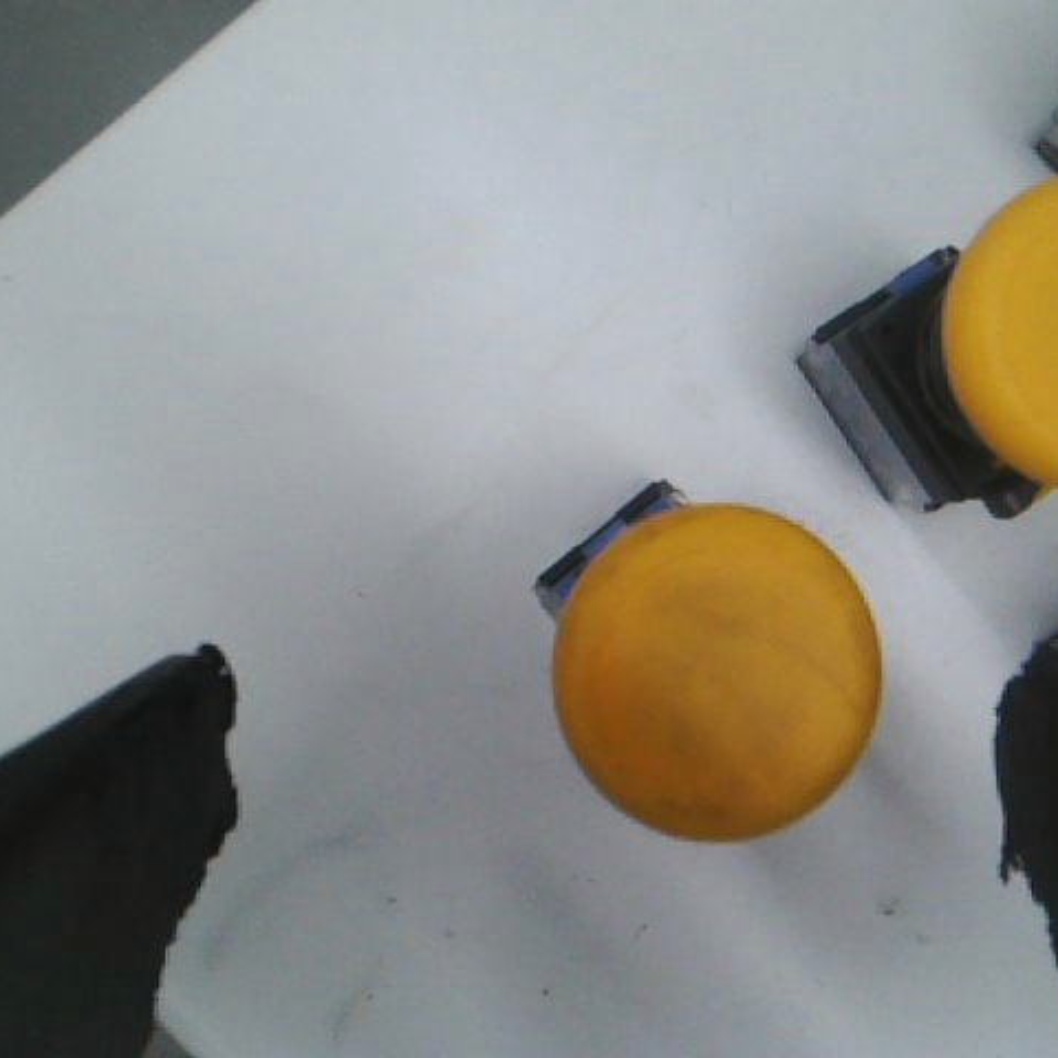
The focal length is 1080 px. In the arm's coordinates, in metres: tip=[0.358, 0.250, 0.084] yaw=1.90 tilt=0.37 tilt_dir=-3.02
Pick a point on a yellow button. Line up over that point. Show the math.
Yellow button: pixel (717, 662)
Going straight down, the gripper lands at: (619, 780)
Gap right in the picture ~ 0.011 m
Gap up in the picture ~ 0.013 m
Picture right, in the arm's axes = (cos(yaw), sin(yaw)) = (cos(1.90), sin(1.90)) = (-0.323, 0.946)
Picture up, in the arm's axes = (-sin(yaw), cos(yaw)) = (-0.946, -0.323)
Move = gap right * picture right + gap up * picture up = 0.011 * (-0.323, 0.946) + 0.013 * (-0.946, -0.323) = (-0.016, 0.006) m
Goal = tip + move = (0.358, 0.250) + (-0.016, 0.006) = (0.342, 0.256) m
Length of the move = sqrt((-0.016)**2 + 0.006**2) = 0.017 m
Already lined up (within 0.02 m)? 0.017 < 0.02, so yes
